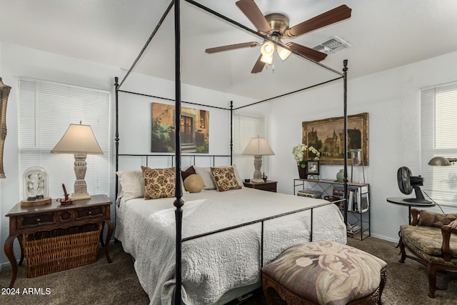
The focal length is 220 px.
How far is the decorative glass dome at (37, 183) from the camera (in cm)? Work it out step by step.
Edge pixels: (36, 166), (36, 199)
Real span: about 35.0 cm
Span in pixels = 199 - 166 = 33 px
Depth = focal length * real span / span in pixels = 220 * 35.0 / 33 = 233.3 cm
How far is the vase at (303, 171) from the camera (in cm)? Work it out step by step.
Edge pixels: (300, 165), (302, 179)
Real span: about 24.9 cm
Span in pixels = sqrt((302 - 300)^2 + (179 - 165)^2) = 14 px
Depth = focal length * real span / span in pixels = 220 * 24.9 / 14 = 391.3 cm
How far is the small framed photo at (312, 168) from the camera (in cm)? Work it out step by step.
Edge pixels: (313, 160), (313, 175)
Real span: about 26.1 cm
Span in pixels = 175 - 160 = 15 px
Depth = focal length * real span / span in pixels = 220 * 26.1 / 15 = 382.8 cm
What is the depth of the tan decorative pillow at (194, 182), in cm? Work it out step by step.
Edge pixels: (183, 183), (203, 183)
Real span: about 27.5 cm
Span in pixels = 203 - 183 = 20 px
Depth = focal length * real span / span in pixels = 220 * 27.5 / 20 = 302.5 cm
